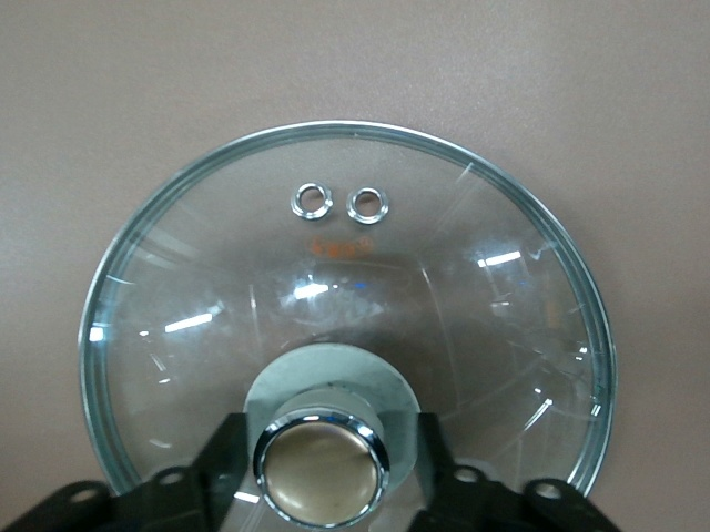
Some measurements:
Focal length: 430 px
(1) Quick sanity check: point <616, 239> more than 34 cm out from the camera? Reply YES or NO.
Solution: NO
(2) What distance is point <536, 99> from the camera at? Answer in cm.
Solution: 17.0 cm
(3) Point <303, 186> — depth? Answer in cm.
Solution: 18.0 cm
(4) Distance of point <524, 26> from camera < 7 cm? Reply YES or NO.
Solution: NO
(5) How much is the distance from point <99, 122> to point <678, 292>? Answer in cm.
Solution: 25.6 cm
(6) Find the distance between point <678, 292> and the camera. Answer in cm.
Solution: 18.1 cm
